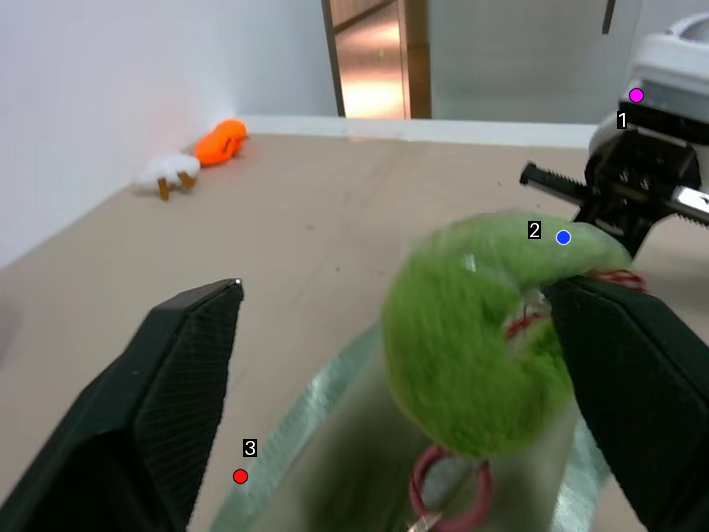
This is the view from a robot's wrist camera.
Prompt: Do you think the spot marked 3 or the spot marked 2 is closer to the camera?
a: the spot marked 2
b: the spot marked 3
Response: a

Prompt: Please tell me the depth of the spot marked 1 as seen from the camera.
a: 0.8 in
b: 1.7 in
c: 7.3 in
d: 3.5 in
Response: c

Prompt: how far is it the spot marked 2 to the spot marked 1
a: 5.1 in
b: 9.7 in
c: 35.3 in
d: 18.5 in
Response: a

